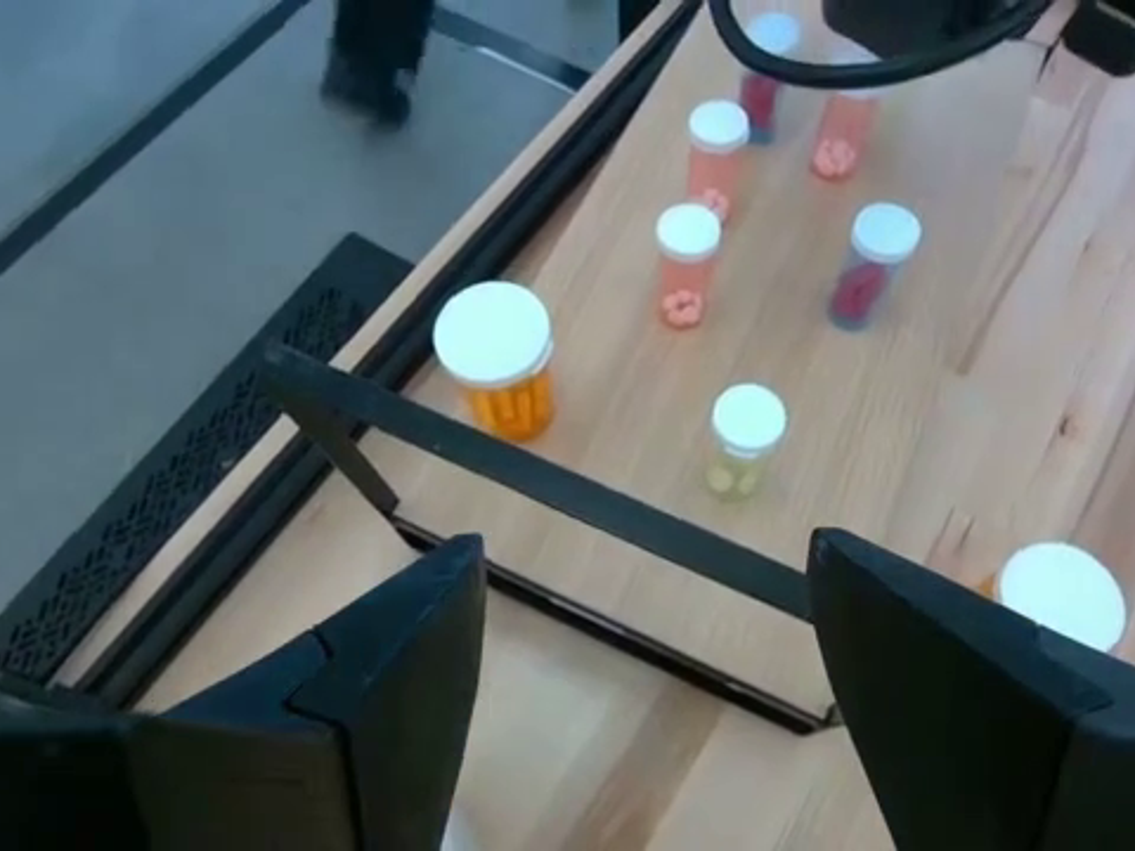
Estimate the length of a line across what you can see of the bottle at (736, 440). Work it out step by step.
Actual size ≈ 2.3 cm
Edge pixels: (714, 438), (777, 445)
Size in the image = √((777 − 714)² + (445 − 438)²) = 63 px
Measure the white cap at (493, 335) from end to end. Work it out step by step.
Actual size ≈ 4.5 cm
Edge pixels: (433, 335), (549, 335)
Size in the image = 549 − 433 = 116 px
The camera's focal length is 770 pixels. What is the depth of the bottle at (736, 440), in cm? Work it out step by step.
Depth = focal length × actual size / size in the image = 770 × 2.3 / 63 = 28.1 cm
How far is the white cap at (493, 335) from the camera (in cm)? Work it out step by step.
Depth = focal length × actual size / size in the image = 770 × 4.5 / 116 = 29.9 cm
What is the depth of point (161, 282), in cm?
152.9
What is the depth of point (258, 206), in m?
1.589
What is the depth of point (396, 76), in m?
1.725
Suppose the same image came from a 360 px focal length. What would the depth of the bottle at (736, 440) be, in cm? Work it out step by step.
Depth = focal length × actual size / size in the image = 360 × 2.3 / 63 = 13.1 cm
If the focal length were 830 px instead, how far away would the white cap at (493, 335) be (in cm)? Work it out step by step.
Depth = focal length × actual size / size in the image = 830 × 4.5 / 116 = 32.2 cm
